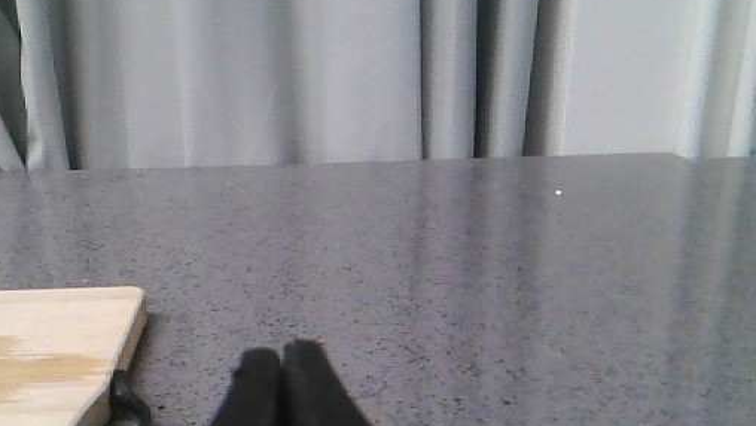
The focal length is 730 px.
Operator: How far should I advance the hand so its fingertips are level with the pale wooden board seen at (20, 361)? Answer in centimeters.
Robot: 17.9 centimeters.
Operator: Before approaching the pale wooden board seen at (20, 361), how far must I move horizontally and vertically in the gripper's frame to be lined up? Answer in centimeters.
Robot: Left 11.4 centimeters; down 10.8 centimeters.
